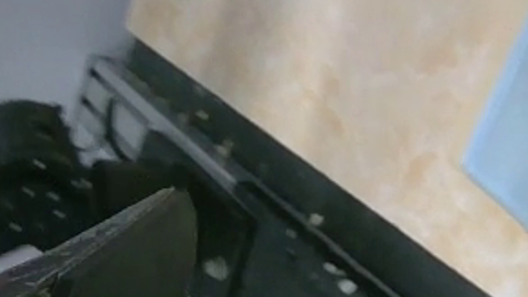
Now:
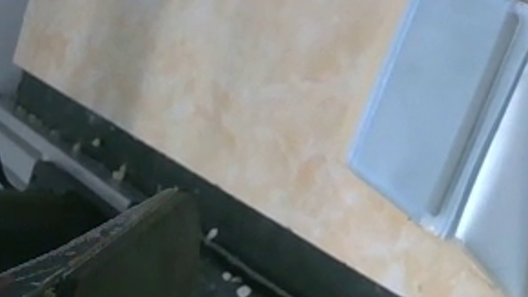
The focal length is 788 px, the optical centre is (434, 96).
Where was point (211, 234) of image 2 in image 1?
[313, 220]
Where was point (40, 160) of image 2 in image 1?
[149, 129]
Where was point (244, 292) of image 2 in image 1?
[347, 286]
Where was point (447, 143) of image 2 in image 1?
out of view
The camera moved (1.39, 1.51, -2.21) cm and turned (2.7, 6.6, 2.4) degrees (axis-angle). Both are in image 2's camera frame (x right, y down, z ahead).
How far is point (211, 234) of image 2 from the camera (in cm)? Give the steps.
In image 1: (313, 220)
Lens distortion: small
Without the rotation = (313, 220) rotated by (-2.7, -6.6, -2.4) degrees = (223, 269)
Shift in y = 269 − 234 = 35 px
Pixels from centre = 269 − 96 = 173 px
Depth = (focal length × move down − pixels from centre × move ahead) / shift = (788 × 1.51 − 173 × (-2.21)) / 35 = (1189.88 − (-382.33)) / 35 = 1572.21 / 35 = 44.9 cm
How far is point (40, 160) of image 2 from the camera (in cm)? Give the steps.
In image 1: (149, 129)
Lens distortion: small
Without the rotation = (149, 129) rotated by (-2.7, -6.6, -2.4) degrees = (43, 183)
Shift in y = 183 − 160 = 23 px
Pixels from centre = 183 − 96 = 87 px
Depth = (focal length × move down − pixels from centre × move ahead) / shift = (788 × 1.51 − 87 × (-2.21)) / 23 = (1189.88 − (-192.27)) / 23 = 1382.15 / 23 = 60.1 cm
